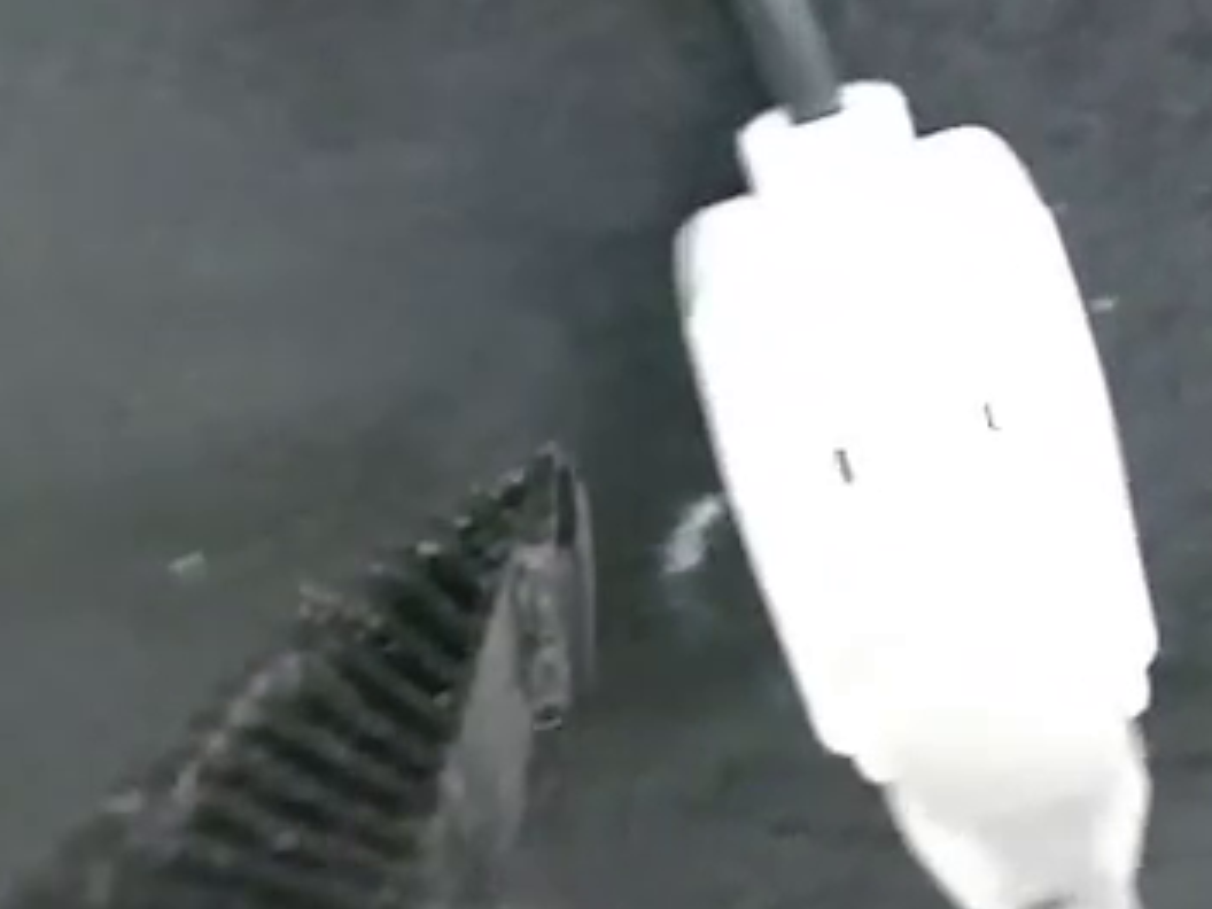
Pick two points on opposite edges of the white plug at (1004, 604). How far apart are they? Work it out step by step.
Real size ≈ 2.9 cm
Edge pixels: (789, 663), (1141, 567)
Size in pixels = √((1141 − 789)² + (663 − 567)²) = 365 px
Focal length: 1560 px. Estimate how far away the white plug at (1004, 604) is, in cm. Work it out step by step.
Depth = focal length × real size / size in pixels = 1560 × 2.9 / 365 = 12.4 cm
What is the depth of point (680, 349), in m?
0.138
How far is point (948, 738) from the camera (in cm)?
11.9
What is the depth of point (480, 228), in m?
0.131
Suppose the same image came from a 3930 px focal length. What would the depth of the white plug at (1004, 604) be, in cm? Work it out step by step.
Depth = focal length × real size / size in pixels = 3930 × 2.9 / 365 = 31.2 cm
